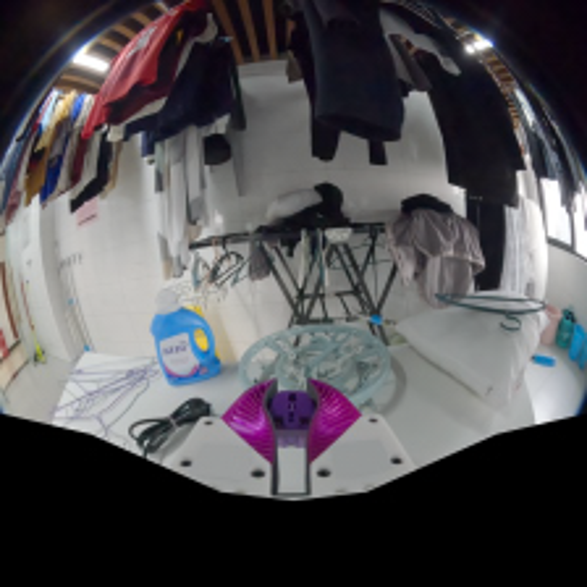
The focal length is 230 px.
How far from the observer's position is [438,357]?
1.318 feet

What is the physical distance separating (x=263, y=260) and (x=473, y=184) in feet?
4.19

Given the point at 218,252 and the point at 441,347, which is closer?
the point at 441,347

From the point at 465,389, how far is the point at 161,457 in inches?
24.26

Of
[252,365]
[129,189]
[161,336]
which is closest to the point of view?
[161,336]

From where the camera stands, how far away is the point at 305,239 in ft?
3.34

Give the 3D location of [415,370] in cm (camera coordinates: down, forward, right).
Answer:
(18.5, 46.5, 28.7)

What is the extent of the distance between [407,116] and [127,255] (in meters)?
2.56

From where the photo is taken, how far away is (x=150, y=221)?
1.46 meters

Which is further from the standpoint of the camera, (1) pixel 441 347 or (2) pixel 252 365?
(2) pixel 252 365

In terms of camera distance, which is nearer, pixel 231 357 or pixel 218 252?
pixel 218 252

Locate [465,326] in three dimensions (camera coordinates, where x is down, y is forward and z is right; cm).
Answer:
(7.1, 37.9, 36.2)

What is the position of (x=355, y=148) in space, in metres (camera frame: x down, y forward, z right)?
(-1.014, 1.336, 0.430)

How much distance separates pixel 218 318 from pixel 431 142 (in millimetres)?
2271

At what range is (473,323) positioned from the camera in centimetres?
37.2

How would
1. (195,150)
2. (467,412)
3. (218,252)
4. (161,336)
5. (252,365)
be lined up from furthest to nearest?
(218,252) > (195,150) > (252,365) > (161,336) > (467,412)

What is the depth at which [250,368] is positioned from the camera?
55.7 centimetres

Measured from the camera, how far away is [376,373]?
1.352 ft

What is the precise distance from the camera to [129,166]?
128.1 centimetres

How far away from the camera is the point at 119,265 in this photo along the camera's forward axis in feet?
5.10

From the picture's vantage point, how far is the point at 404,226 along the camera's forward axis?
96.1 cm

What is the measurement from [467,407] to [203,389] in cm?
58.6

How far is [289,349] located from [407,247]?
73.2 cm
